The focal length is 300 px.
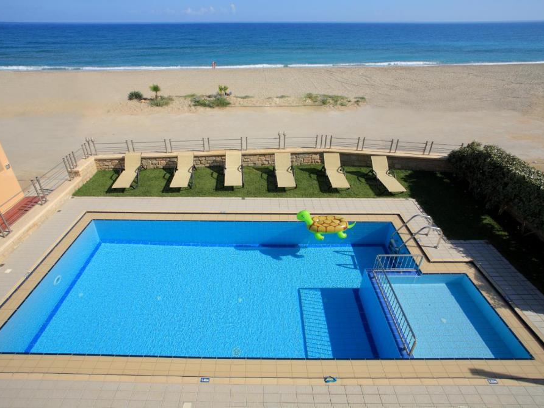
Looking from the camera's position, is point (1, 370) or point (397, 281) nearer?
point (1, 370)

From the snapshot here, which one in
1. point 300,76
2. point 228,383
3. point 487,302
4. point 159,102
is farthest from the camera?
point 300,76

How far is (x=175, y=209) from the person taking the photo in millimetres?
10406

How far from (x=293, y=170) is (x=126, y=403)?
9887mm

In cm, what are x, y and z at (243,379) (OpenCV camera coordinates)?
(-54, 325, 556)

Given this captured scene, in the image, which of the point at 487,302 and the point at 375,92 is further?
the point at 375,92

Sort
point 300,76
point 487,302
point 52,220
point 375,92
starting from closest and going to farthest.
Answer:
point 487,302, point 52,220, point 375,92, point 300,76

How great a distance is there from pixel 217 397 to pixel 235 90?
26746 mm

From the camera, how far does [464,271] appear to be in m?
8.11

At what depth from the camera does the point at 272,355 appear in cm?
672

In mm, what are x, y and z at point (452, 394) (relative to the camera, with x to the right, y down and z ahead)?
(3211, 3391, 5533)

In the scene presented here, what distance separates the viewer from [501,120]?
20.3m

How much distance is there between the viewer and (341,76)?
112 feet

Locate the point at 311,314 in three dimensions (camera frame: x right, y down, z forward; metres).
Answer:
(0.97, 2.77, 7.62)

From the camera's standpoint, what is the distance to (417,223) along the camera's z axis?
10070mm

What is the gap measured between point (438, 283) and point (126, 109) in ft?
74.2

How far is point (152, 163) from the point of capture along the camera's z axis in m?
13.4

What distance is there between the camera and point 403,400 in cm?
540

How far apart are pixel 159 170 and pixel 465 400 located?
12.7 metres

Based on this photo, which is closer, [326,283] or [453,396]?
[453,396]

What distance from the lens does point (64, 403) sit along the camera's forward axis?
5.08m

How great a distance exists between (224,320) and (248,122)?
47.2 feet

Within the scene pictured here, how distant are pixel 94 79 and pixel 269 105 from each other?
2291 cm
